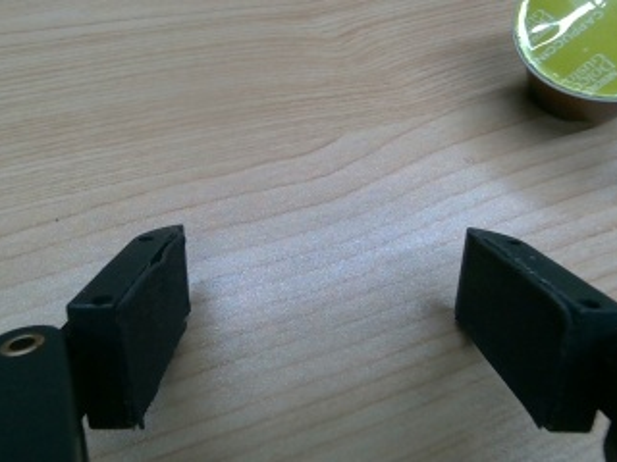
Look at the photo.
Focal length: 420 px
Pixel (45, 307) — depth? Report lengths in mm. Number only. 104
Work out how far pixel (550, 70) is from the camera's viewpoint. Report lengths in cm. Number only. 13.1
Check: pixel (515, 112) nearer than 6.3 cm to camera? No.
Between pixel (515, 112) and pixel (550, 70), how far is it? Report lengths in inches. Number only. 0.7
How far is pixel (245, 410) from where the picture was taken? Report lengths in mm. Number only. 95
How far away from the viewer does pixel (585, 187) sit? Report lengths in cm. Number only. 13.2
